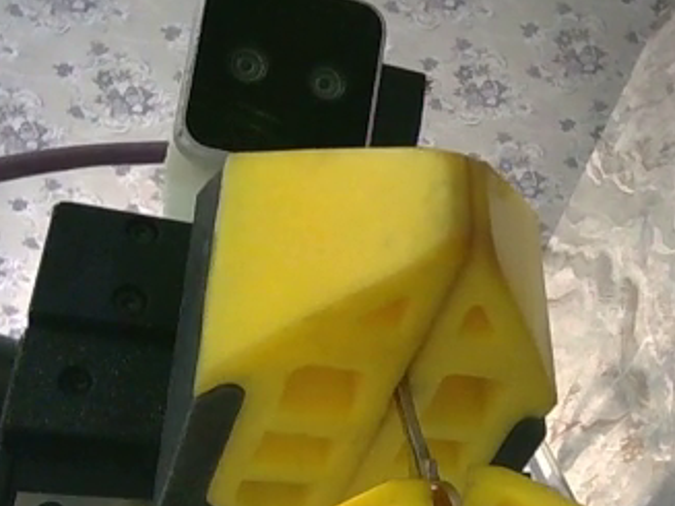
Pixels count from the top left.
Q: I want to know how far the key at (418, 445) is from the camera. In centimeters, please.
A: Roughly 10.8 cm
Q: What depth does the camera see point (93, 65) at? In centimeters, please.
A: Roughly 64.6 cm
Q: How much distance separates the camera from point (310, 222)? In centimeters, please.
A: Roughly 10.1 cm
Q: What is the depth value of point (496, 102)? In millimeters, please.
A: Roughly 655 mm
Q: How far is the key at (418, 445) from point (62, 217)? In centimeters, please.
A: Roughly 8.7 cm
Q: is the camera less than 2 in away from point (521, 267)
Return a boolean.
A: False
